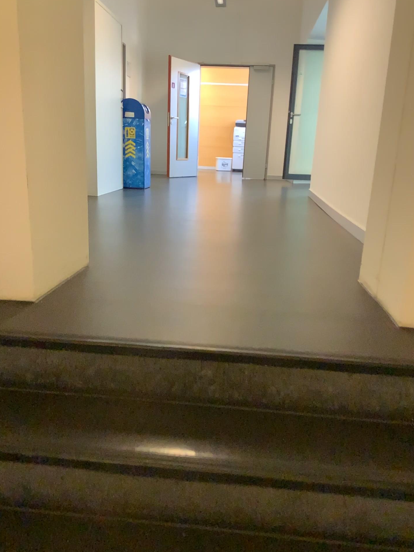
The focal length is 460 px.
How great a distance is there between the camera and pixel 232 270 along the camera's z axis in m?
2.11

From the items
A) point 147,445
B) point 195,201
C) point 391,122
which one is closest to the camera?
point 147,445

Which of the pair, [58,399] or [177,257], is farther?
[177,257]

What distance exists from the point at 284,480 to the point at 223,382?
331mm

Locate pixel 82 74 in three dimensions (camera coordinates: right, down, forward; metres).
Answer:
(-0.52, -0.84, 1.93)

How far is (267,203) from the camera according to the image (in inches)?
184

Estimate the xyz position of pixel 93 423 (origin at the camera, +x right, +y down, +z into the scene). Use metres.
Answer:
(-0.30, 0.38, 1.21)

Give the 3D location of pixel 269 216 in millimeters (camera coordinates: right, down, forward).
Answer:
(515, -490, 3809)

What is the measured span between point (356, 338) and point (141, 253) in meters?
1.28

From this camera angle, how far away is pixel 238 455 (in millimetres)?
1106

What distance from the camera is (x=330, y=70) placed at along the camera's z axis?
3861 millimetres

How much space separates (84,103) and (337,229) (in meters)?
2.05

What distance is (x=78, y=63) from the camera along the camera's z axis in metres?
1.84

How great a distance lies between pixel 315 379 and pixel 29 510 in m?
0.80

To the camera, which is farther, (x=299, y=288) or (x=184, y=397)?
(x=299, y=288)

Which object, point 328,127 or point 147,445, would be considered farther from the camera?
point 328,127

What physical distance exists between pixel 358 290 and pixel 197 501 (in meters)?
1.12

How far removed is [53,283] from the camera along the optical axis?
1765 mm

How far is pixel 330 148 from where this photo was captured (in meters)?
3.84

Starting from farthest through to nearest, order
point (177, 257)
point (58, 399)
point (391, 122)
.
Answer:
point (177, 257), point (391, 122), point (58, 399)

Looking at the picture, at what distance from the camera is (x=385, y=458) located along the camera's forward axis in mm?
1131

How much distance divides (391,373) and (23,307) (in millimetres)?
1156

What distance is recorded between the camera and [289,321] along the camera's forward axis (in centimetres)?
152
